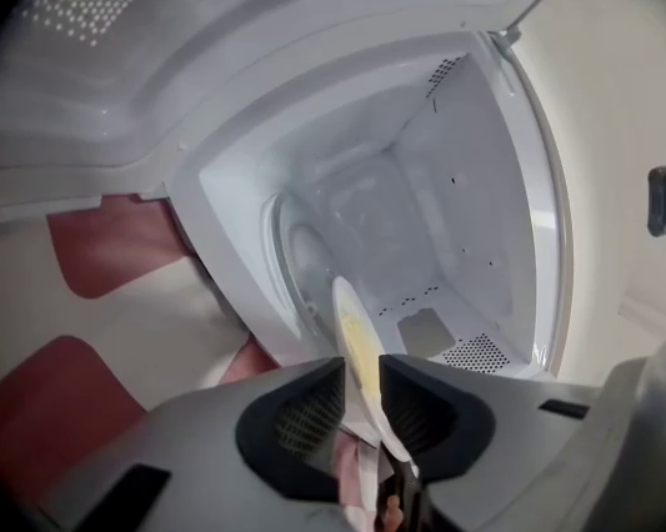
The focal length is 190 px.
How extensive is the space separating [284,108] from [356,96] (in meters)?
0.044

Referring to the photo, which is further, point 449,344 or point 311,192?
point 311,192

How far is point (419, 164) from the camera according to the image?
0.236 meters

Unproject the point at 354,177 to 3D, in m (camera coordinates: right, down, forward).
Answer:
(0.036, -0.158, 0.318)

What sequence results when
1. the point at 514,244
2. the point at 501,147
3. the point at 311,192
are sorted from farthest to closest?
the point at 311,192 → the point at 514,244 → the point at 501,147

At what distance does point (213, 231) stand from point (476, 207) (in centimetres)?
22.6

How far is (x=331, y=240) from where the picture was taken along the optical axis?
363mm

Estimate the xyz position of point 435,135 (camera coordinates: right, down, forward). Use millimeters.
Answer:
(102, -135, 154)

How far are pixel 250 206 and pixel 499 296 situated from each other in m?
0.273

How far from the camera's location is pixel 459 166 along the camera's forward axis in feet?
0.493

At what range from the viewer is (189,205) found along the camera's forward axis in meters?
0.095

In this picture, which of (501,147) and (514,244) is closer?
(501,147)

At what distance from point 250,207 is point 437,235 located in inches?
12.04

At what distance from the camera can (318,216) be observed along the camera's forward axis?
0.344m

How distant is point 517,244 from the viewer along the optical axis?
109 millimetres

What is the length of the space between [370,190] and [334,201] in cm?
6.9

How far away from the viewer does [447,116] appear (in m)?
0.117

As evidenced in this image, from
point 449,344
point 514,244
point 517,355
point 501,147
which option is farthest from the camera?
point 449,344

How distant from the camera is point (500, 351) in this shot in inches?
6.46

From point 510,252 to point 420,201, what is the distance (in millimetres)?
203

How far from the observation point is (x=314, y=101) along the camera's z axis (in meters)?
0.082

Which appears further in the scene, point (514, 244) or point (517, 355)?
point (517, 355)

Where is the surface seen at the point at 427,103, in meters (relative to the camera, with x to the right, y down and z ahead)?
(0.082, -0.149, 0.126)
